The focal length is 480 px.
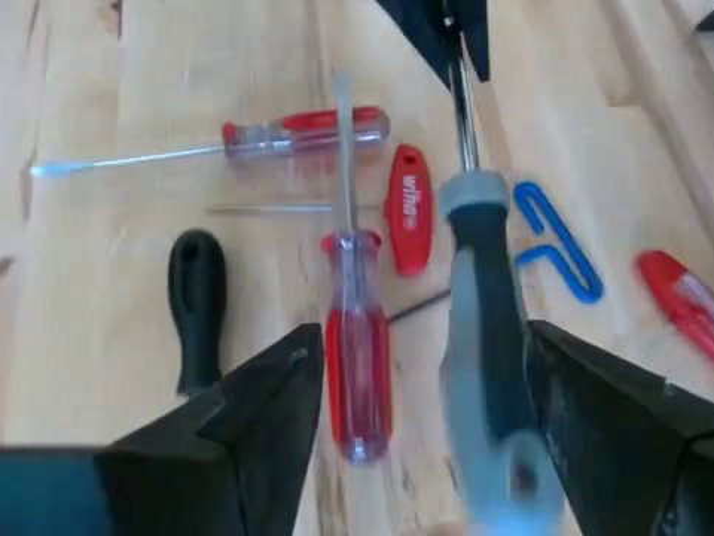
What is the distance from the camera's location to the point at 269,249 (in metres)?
0.265

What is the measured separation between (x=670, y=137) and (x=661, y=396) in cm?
29.7

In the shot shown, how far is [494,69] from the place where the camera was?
1.032 feet

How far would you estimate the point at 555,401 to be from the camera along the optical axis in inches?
3.57

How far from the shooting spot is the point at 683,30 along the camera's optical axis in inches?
13.13

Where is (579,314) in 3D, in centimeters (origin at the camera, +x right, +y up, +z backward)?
(12.0, -2.5, -25.5)

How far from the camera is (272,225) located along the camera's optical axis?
0.885 feet

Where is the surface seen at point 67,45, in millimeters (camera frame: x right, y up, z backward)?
(-184, 142, -311)

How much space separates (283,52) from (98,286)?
0.600 feet

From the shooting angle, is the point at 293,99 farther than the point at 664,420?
Yes

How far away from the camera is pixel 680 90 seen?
314mm

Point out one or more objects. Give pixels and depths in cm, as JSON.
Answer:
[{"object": "grey-and-black handle", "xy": [488, 328], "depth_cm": 11.9}, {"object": "blue key", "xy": [557, 237], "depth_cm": 27.0}]

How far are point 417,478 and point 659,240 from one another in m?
0.193

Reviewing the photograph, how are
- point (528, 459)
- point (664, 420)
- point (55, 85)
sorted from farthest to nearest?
point (55, 85)
point (528, 459)
point (664, 420)

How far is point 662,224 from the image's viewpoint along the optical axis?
277 millimetres

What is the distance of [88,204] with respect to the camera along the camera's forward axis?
0.890ft

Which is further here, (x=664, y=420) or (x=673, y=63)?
(x=673, y=63)

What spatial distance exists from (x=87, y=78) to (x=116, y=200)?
9.1 centimetres
